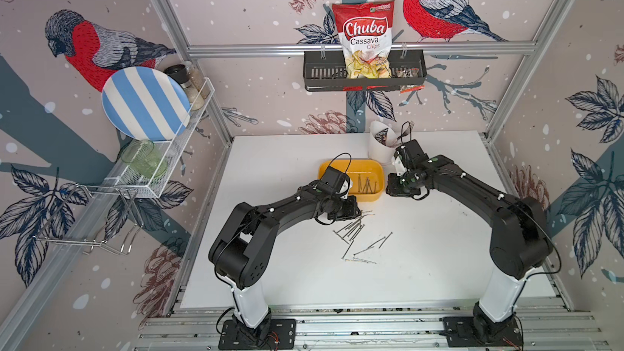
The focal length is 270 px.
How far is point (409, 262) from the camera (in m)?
0.88
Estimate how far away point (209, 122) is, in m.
1.15
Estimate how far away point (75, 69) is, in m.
0.60
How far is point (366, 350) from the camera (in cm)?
73.1
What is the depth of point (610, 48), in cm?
69.3
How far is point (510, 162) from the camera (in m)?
1.15
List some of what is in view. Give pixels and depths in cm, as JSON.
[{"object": "steel nail bottom", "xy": [358, 260], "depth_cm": 88.9}, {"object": "steel nail long diagonal", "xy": [369, 246], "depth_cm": 91.2}, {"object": "metal fork in cup", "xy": [408, 129], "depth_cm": 107.7}, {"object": "dark lid spice jar", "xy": [185, 73], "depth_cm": 80.1}, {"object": "clear wire dish rack", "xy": [107, 215], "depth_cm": 67.3}, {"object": "blue white striped plate", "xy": [146, 103], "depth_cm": 74.0}]
